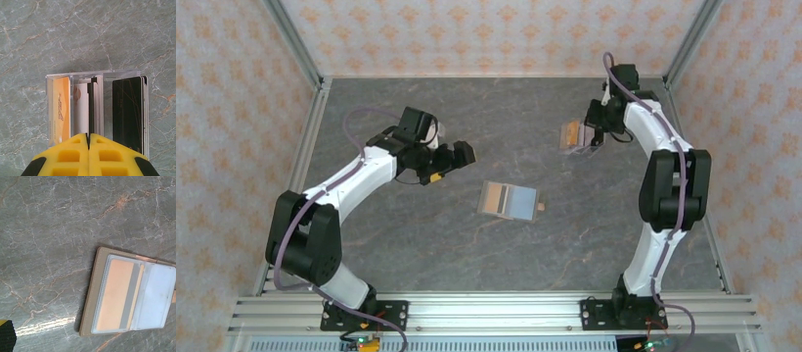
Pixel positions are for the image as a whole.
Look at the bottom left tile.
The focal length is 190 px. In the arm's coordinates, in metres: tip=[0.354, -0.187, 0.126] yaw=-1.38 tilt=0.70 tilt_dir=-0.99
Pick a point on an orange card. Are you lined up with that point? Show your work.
Orange card: pixel (116, 294)
Spot straight below the gripper: (36, 276)
Offset right in the image: about 0.089 m
Offset up in the image: about -0.037 m
Image right, in the arm's axes = (cos(yaw), sin(yaw)) = (cos(-1.38), sin(-1.38)) = (0.190, -0.982)
Image up, in the arm's axes = (-sin(yaw), cos(yaw)) = (0.982, 0.190)
Move = offset right * image right + offset up * image up = 0.089 * (0.190, -0.982) + (-0.037) * (0.982, 0.190) = (-0.019, -0.094) m
Goal = tip + move = (0.354, -0.187) + (-0.019, -0.094) = (0.335, -0.281) m
Distance to move = sqrt((-0.019)^2 + (-0.094)^2) = 0.096 m
Lined up (within 0.02 m)? 0.096 >= 0.02, so no
